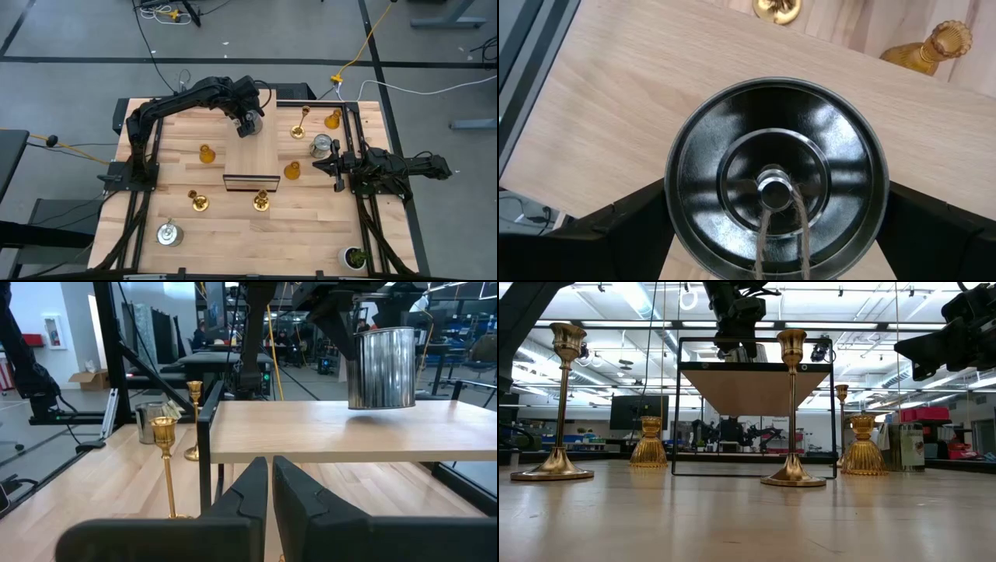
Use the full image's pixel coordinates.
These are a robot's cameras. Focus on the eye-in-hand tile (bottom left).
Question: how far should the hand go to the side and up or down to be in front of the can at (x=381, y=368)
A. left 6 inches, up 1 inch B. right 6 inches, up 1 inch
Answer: B. right 6 inches, up 1 inch

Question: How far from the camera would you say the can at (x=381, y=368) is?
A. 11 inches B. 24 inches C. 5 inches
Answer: A. 11 inches

